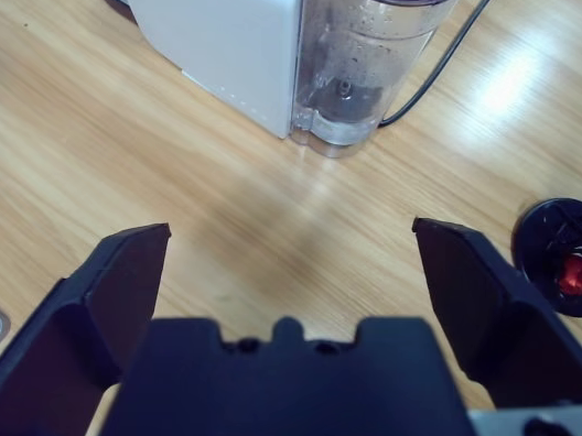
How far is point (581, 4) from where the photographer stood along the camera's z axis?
39.2 cm

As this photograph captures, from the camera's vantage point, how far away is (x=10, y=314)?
262 millimetres

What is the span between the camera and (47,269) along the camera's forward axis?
0.898ft

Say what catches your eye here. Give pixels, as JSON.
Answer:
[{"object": "black cable", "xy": [446, 55]}]

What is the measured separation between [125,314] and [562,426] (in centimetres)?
9.2

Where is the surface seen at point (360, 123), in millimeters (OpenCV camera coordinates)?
(56, -75, 270)

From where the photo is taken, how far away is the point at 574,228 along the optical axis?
0.301m

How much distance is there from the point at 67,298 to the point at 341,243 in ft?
0.806

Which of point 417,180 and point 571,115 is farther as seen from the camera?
point 571,115

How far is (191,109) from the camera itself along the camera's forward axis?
325mm

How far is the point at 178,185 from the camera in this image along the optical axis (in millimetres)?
302

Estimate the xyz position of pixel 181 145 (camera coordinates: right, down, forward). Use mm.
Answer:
(-103, -68, 313)

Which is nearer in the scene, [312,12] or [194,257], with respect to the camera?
[312,12]

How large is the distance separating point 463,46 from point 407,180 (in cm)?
17.1

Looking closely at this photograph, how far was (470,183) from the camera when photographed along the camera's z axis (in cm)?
32.0

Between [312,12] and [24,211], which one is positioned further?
[24,211]

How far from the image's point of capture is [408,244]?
29.9cm

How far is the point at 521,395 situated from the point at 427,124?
0.307m
